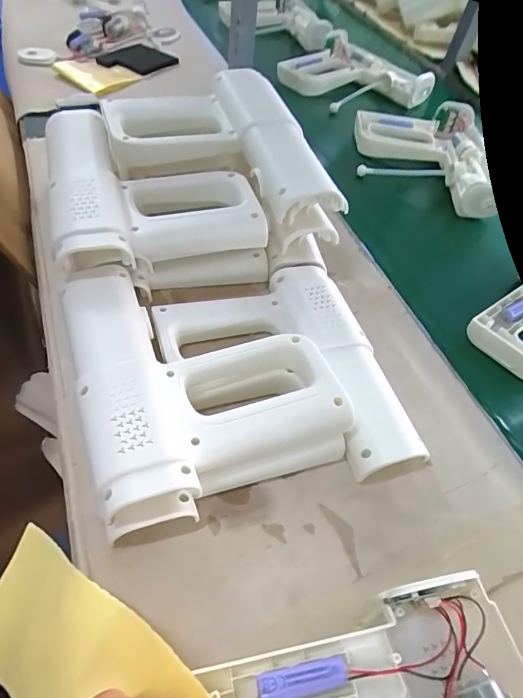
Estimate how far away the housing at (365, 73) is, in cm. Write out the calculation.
Endpoints: (277, 64), (434, 83)
Real size ≈ 26.9 cm
Size in the image = √((434 - 277)² + (83 - 64)²) = 158 px
Focal length ≈ 430 px
Distance = focal length × real size / size in the image = 430 × 26.9 / 158 = 73.2 cm
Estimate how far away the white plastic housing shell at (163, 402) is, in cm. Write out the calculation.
Endpoints: (87, 456), (346, 393)
Real size ≈ 21.2 cm
Size in the image = √((346 - 87)² + (456 - 393)²) = 267 px
Distance = focal length × real size / size in the image = 430 × 21.2 / 267 = 34.1 cm
